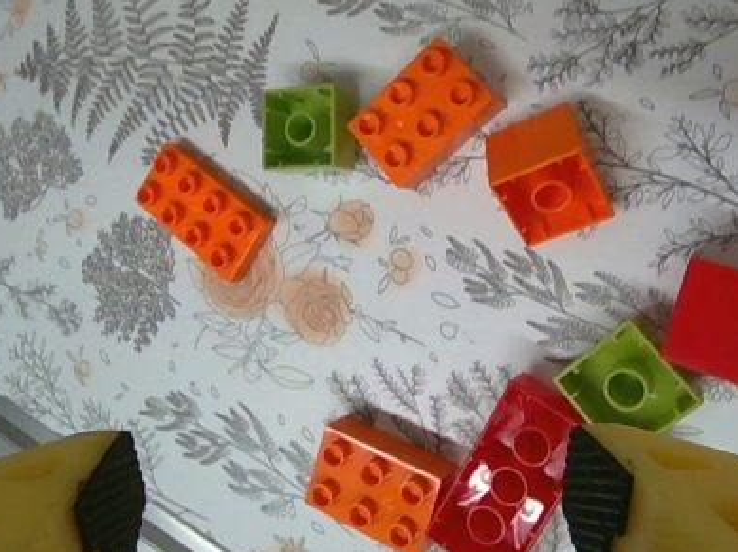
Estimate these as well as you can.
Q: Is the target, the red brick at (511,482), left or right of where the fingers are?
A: My answer: right.
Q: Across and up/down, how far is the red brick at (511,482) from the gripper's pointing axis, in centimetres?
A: It's 5.5 cm right and 12.2 cm down in the gripper's frame.
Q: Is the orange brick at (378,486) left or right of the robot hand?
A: Right, no doubt.
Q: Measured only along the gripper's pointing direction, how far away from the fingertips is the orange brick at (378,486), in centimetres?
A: Approximately 12.5 cm.
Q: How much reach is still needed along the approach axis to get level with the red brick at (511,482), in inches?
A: Looks like 4.3 in.
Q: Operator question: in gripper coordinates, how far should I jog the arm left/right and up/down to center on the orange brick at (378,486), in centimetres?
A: Shift 1.2 cm right and 14.1 cm down.
